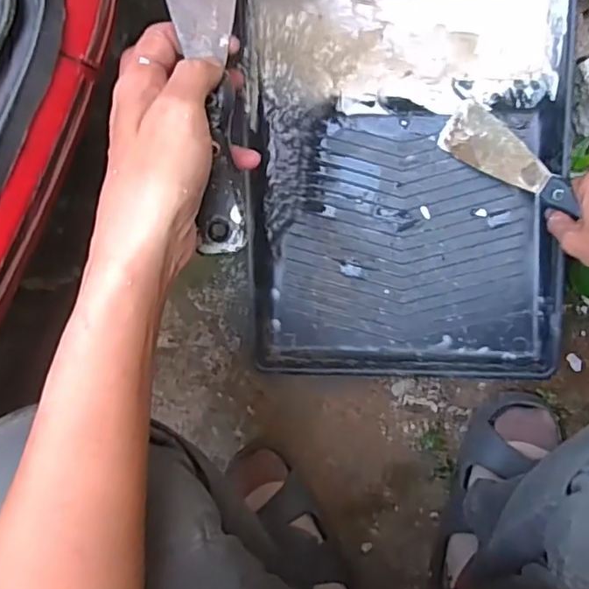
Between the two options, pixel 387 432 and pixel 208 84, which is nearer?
pixel 208 84

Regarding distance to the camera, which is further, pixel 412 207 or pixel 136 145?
pixel 412 207

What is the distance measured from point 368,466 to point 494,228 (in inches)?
11.50

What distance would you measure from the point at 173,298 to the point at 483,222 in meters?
0.32

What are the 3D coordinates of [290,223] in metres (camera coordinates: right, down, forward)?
(-0.002, -0.068, 0.547)

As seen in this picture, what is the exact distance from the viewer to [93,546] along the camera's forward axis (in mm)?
263

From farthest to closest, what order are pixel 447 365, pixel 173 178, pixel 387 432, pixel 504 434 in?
1. pixel 387 432
2. pixel 504 434
3. pixel 447 365
4. pixel 173 178

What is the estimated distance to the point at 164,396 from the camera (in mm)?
627

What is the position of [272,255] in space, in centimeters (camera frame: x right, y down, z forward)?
(-1.9, -3.8, 55.2)

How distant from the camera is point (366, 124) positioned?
1.715 ft

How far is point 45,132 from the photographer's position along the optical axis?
0.30 metres

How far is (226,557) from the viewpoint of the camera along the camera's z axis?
358mm

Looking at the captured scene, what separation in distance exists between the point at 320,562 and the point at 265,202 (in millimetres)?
344

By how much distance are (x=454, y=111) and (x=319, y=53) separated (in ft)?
0.45

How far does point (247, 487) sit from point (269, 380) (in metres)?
0.11

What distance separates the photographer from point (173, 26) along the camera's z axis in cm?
30.0

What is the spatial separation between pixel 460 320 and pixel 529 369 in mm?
76

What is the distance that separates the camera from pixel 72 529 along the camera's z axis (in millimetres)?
258

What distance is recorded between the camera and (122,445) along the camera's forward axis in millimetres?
267

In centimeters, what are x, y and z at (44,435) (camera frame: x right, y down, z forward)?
(-10.3, 5.8, 26.1)

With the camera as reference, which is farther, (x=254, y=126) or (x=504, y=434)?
(x=504, y=434)

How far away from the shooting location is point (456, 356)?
53.1 cm

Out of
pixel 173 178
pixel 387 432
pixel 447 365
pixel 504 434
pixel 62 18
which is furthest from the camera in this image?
pixel 387 432
